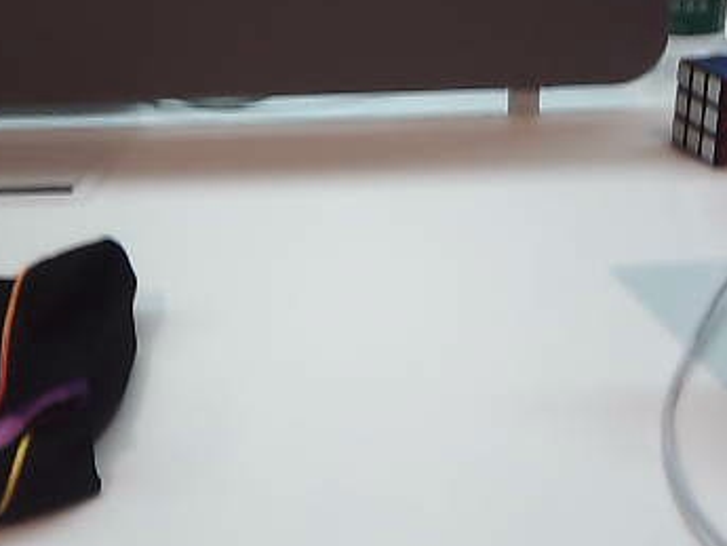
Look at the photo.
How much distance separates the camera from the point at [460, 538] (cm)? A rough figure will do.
34 cm
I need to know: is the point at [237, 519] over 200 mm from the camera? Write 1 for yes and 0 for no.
1
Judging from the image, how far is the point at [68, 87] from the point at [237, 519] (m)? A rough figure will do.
0.48 m
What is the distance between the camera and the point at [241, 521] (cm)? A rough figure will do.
35 cm
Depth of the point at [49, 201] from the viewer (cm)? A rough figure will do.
63 cm
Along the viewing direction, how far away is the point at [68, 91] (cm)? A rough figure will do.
74 cm
